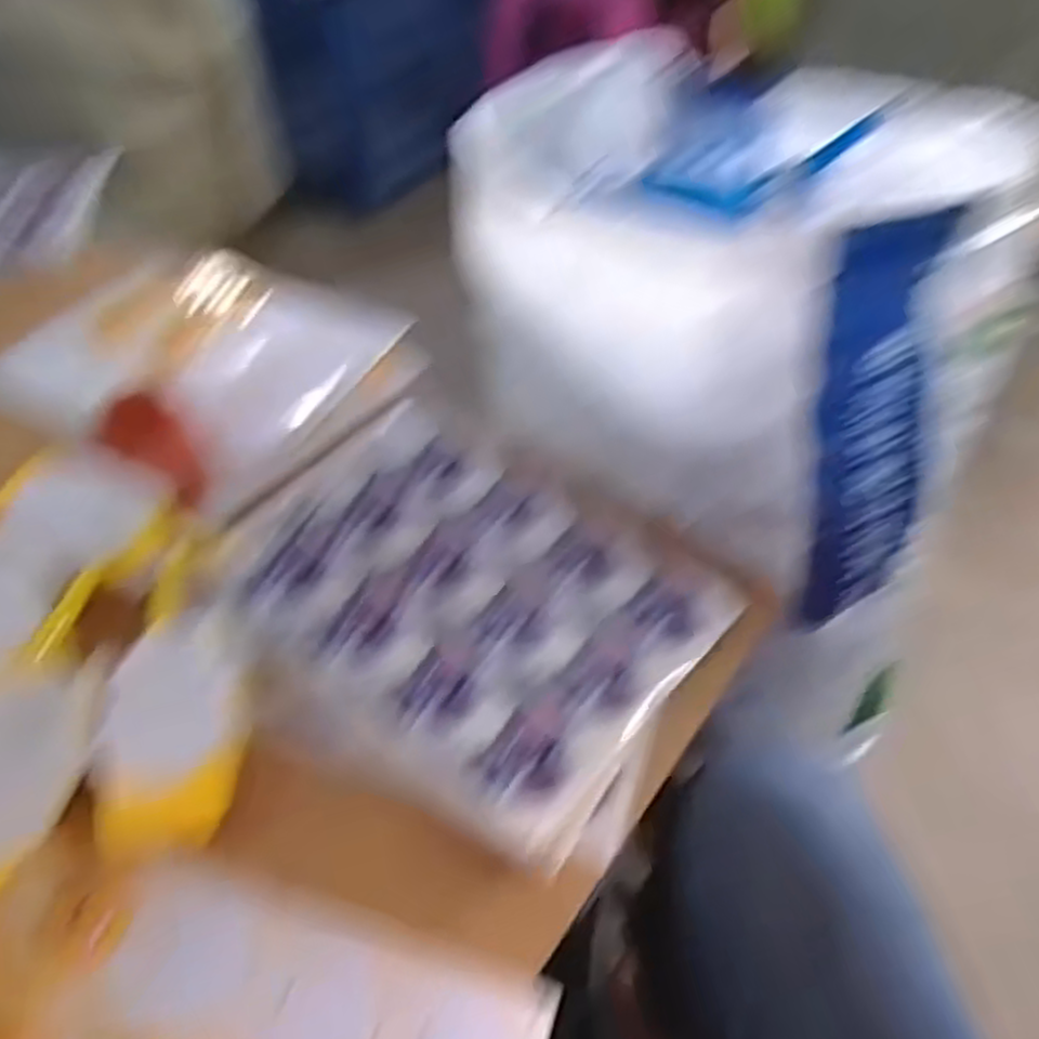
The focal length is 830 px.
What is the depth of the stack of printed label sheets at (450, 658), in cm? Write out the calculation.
Opposite edges: (226, 534), (624, 768)
Physical size ≈ 26.6 cm
Apparent size = √((624 − 226)² + (768 − 534)²) = 462 px
Distance from the camera = focal length × physical size ÷ apparent size = 830 × 26.6 ÷ 462 = 47.8 cm
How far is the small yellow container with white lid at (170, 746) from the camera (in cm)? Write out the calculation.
Opposite edges: (200, 609), (147, 852)
Physical size ≈ 12.5 cm
Apparent size = √((200 − 147)² + (852 − 609)²) = 249 px
Distance from the camera = focal length × physical size ÷ apparent size = 830 × 12.5 ÷ 249 = 41.7 cm
